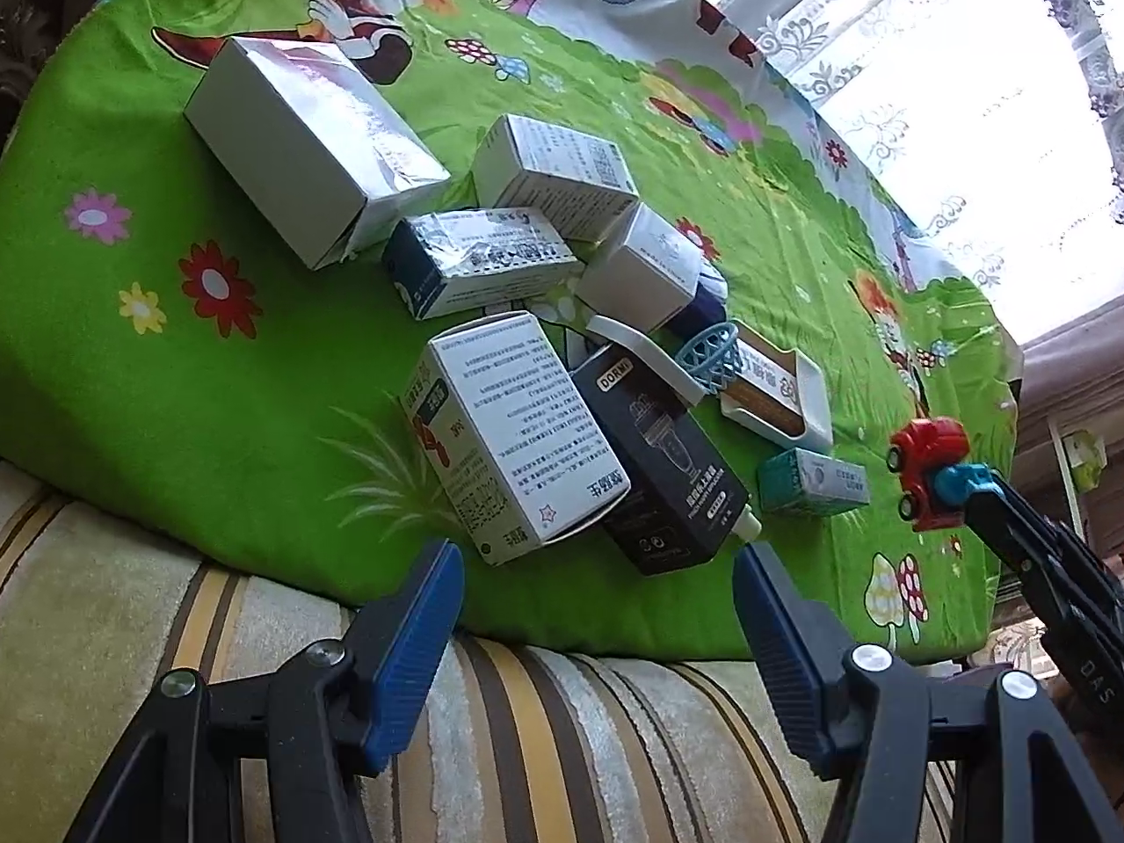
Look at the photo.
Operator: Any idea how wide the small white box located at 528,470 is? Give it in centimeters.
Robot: 5.3
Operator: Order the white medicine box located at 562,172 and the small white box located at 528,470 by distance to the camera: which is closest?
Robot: small white box
